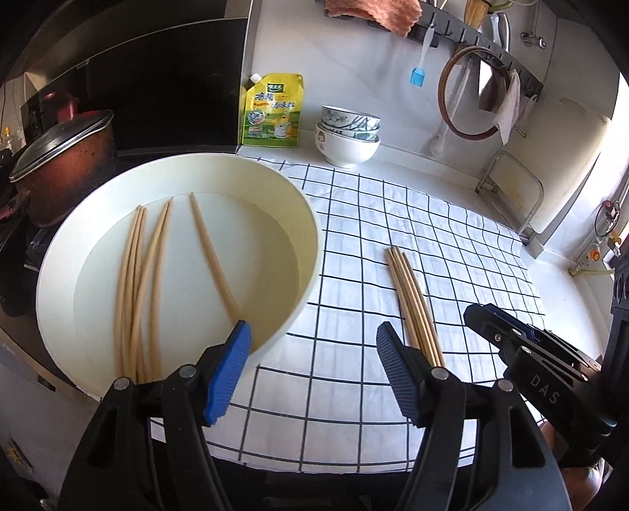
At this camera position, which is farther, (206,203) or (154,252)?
(206,203)

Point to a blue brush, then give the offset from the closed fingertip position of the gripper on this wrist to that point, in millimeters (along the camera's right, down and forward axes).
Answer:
[418,75], offset (209, -414, 209)

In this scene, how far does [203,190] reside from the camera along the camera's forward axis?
0.293 m

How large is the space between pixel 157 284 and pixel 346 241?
234 millimetres

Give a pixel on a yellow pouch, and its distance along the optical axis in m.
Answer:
[273,112], 0.447 m

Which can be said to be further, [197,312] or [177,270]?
[177,270]

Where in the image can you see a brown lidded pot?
[59, 165]

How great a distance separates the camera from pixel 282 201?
0.261 meters

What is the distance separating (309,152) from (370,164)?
0.141 m

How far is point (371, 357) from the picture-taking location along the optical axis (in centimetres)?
21.8

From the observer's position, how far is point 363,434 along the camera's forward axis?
16.5 cm

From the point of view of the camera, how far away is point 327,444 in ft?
0.509

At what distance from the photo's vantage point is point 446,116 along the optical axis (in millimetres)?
386

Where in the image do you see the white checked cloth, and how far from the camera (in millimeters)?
(452,236), 385 millimeters

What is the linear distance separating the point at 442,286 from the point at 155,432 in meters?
0.369

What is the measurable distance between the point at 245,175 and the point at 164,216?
11.5cm

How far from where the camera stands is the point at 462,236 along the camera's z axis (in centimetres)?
39.6

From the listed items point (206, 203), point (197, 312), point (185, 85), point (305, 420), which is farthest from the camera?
point (185, 85)

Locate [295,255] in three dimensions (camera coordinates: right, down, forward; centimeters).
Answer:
(-1.9, -0.9, 25.3)

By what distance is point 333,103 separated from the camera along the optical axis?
0.453 metres

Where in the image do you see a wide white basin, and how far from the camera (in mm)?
(311, 236), 214 mm

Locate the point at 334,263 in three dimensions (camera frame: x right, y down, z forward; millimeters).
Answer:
(24, 0, 288)
